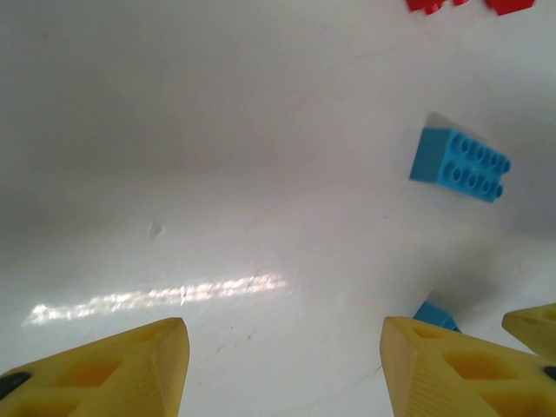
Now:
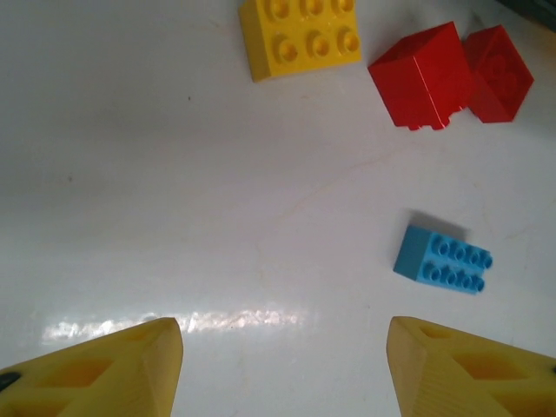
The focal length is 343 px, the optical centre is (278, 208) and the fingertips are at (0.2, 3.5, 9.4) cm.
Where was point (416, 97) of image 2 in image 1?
out of view
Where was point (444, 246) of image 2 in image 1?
[465, 142]
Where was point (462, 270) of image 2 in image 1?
[482, 173]
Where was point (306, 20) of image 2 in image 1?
out of view
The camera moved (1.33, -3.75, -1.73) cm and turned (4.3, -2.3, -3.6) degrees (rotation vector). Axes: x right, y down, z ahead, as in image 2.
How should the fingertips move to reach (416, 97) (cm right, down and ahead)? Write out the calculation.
Same point in image 1: out of view, so can't triangulate
Depth ≈ 17.0 cm
Right of the camera = (x - centre x) × depth / focal length = (416 - 278) × 17.0 / 343 = 6.8 cm
Down from the camera = (y - centre y) × depth / focal length = (97 - 208) × 17.0 / 343 = -5.5 cm
Offset = (right, down, depth) - fingertips = (6.8, -5.5, 17.0) - (0.2, 3.5, 9.4) = (6.6, -9.0, 7.6) cm
Is that point where the fingertips would close? no
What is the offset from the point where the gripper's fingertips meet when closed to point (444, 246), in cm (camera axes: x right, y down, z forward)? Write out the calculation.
Same point in image 1: (465, 142)
Lens distortion: small
Corrected for the turn = (465, 142) rotated by (-4.3, 2.3, 3.6) degrees = (484, 180)
Disparity in y = 180 - 246 = -66 px
Pixels from centre = 180 - 208 = -28 px
Depth = (focal length × move down - pixels from centre × move ahead) / disparity = (343 × (-3.75) - (-28) × (-1.73)) / (-66) = (-1286.25 - 48.44) / (-66) = -1334.69 / (-66) = 20.2 cm
Right of the camera = (x - centre x) × depth / focal length = (444 - 278) × 20.2 / 343 = 9.8 cm
Down from the camera = (y - centre y) × depth / focal length = (246 - 208) × 20.2 / 343 = 2.2 cm
Offset = (right, down, depth) - fingertips = (9.8, 2.2, 20.2) - (0.2, 3.5, 9.4) = (9.6, -1.3, 10.8) cm
Is that point where the fingertips would close? no
